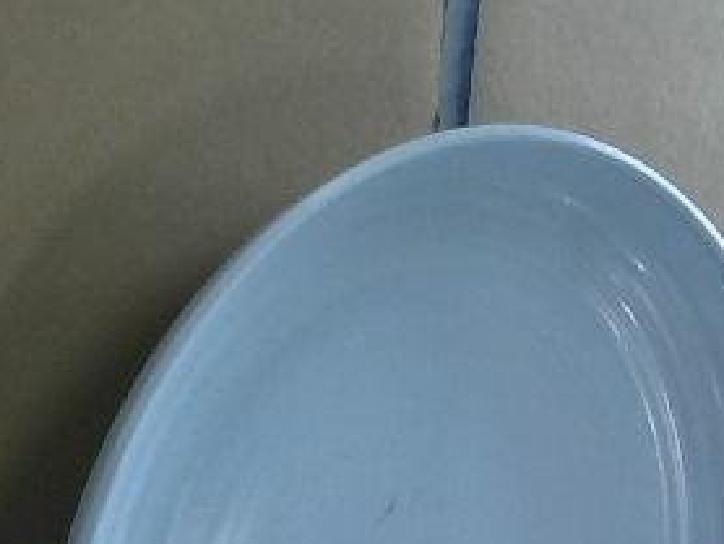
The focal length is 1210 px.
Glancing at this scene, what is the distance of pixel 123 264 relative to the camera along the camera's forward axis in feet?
0.721

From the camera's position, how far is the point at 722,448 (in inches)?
12.27

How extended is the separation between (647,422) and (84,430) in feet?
0.486

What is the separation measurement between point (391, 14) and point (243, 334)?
0.264 feet

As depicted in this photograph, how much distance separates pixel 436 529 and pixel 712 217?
4.68 inches

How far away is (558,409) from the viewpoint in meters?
0.289

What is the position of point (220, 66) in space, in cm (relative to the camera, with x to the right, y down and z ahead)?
(-2.7, -4.0, 23.0)

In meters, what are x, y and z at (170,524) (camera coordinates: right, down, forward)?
(-0.034, 0.045, 0.219)

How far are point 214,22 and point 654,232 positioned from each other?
0.112 meters

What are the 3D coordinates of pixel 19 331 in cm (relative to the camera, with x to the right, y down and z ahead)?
(-6.0, 1.1, 20.8)

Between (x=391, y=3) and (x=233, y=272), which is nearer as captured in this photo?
(x=233, y=272)

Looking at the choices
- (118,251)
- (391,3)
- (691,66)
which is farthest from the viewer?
(691,66)

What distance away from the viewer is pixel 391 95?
0.258 meters

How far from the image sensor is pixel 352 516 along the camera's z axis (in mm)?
251

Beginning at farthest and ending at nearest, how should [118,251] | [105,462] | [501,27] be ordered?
[501,27], [118,251], [105,462]

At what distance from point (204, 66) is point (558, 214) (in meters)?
0.087

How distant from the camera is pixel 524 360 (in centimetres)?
28.0

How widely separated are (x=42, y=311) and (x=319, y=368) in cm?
5.9

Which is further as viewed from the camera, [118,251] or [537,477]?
[537,477]

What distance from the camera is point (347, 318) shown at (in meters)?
0.246

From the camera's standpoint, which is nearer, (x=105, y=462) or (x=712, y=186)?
(x=105, y=462)

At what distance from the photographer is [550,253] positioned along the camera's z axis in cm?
27.7

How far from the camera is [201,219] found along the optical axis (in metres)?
0.230
